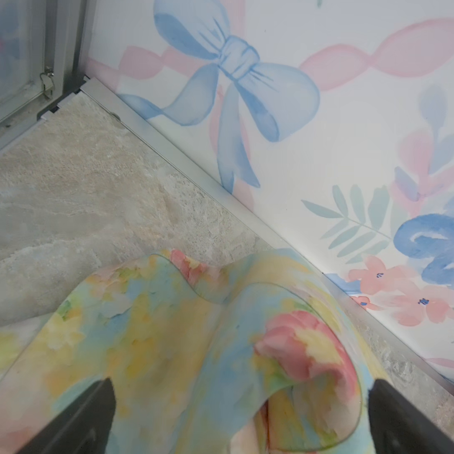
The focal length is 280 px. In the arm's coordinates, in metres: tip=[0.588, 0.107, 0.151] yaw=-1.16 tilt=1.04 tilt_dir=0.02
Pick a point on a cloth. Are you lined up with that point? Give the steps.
Cloth: at (239, 364)
Spot straight below the gripper: (220, 395)
Error right in the image ~ 0.006 m
Error up in the image ~ 0.009 m
Image right, in the arm's axes = (cos(yaw), sin(yaw)) = (cos(-1.16), sin(-1.16)) = (0.399, -0.917)
Image up, in the arm's axes = (-sin(yaw), cos(yaw)) = (0.917, 0.399)
Move = error right * image right + error up * image up = 0.006 * (0.399, -0.917) + 0.009 * (0.917, 0.399) = (0.011, -0.002) m
New position = tip + move = (0.588, 0.107) + (0.011, -0.002) = (0.599, 0.105) m
Distance to move = sqrt(0.011**2 + (-0.002)**2) = 0.011 m
Lined up (within 0.02 m)? 0.011 < 0.02, so yes
